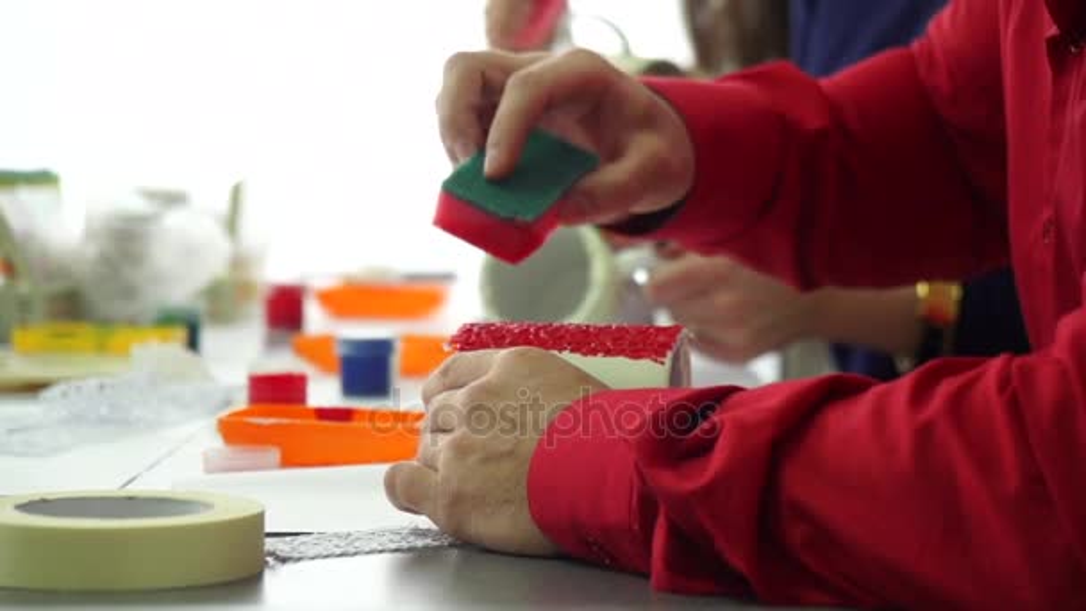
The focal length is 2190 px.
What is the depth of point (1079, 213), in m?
1.173
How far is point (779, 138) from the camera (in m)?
1.598
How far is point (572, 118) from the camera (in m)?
1.433
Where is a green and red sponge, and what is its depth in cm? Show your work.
Pixel: (513, 197)
Edge pixels: (451, 233), (593, 154)
Size in pixels = sqrt((593 - 451)**2 + (233 - 154)**2) = 162 px
Real size ~ 9.5 cm
Distance = focal length * real size / size in pixels = 2190 * 9.5 / 162 = 128.4 cm
